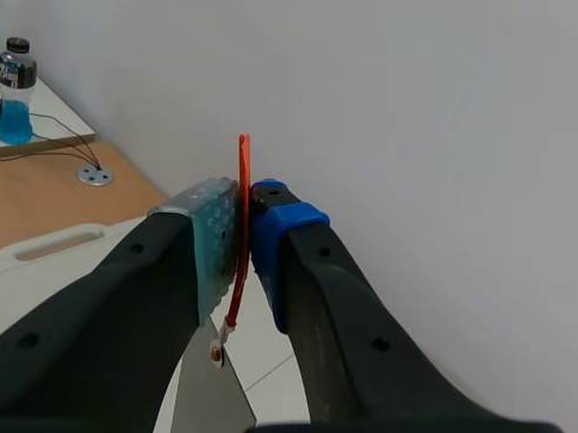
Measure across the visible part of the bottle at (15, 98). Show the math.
True span ≈ 22.5 cm
Edge pixels: (15, 143), (17, 37)
Apparent span = sqrt((17 - 15)^2 + (143 - 37)^2) = 106 px
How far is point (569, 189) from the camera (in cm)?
55.5
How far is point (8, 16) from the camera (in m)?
1.295
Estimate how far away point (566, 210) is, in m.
0.563
